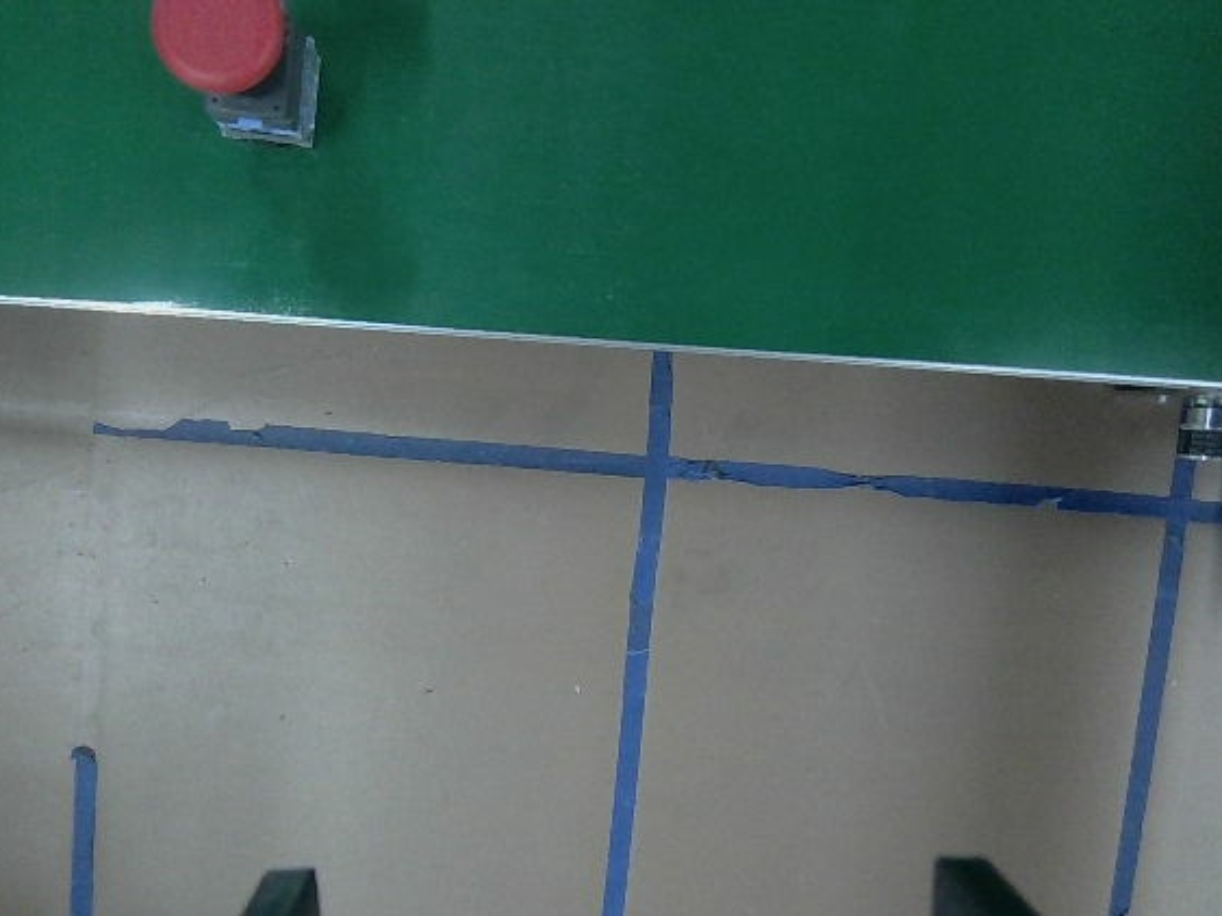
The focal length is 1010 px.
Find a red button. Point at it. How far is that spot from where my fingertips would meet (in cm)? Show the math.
Where the fingertips would meet: pixel (619, 884), depth ≈ 16.0 cm
Red button: pixel (220, 44), depth ≈ 30.0 cm
Ahead = object depth - fingertip depth = 30.0 - 16.0 = 14.0 cm
Right of the fingertips ≈ -10.8 cm
Down from the fingertips ≈ -20.0 cm
Total distance = √(ahead² + right² + down²) = √(14.0² + (-10.8)² + (-20.0)²) = 26.7 cm
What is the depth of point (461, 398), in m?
0.45
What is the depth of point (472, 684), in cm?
45.9
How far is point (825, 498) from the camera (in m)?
0.45
